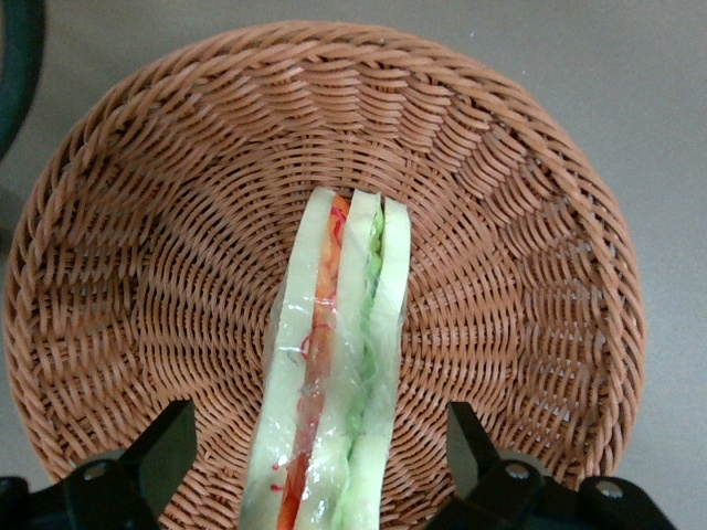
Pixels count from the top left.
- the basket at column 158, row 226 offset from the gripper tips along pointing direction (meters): 0.078
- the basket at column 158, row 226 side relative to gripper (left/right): left
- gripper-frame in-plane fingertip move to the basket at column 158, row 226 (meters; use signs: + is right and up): (-0.094, 0.064)
